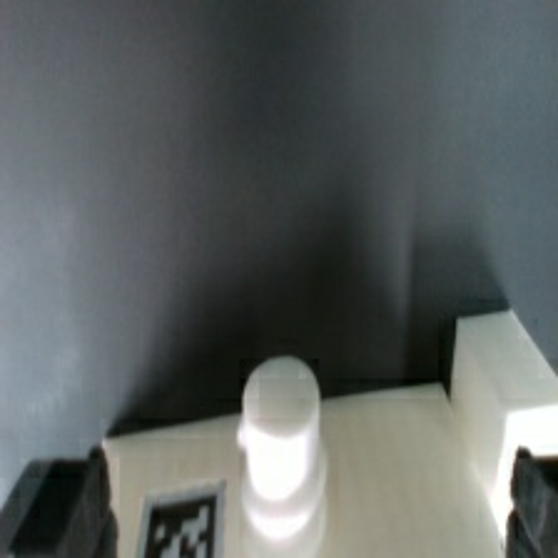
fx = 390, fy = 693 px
Please identify which of the spot at (285,175) and the spot at (432,359) is nearest the camera. -> The spot at (285,175) is in front.
I'm wondering how far the spot at (285,175) is from the spot at (23,449). Use inches. -> Somewhere around 4.0 inches.
I need to know: is the spot at (220,352) over 7 inches from the camera? -> no
Distance between the spot at (240,317) and the spot at (432,359) please
Use inches. -> Straight line: 2.7 inches.
What's the z-distance of the spot at (240,317) from the camera? Use inches. -> Approximately 5.0 inches.
